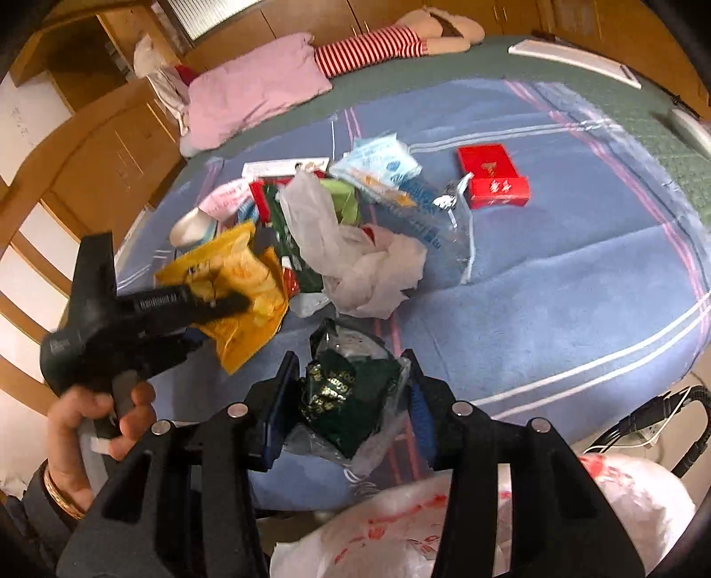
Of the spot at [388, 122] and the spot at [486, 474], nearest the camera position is the spot at [486, 474].
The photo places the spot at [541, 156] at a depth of 0.243 meters.
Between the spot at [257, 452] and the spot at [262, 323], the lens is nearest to the spot at [257, 452].
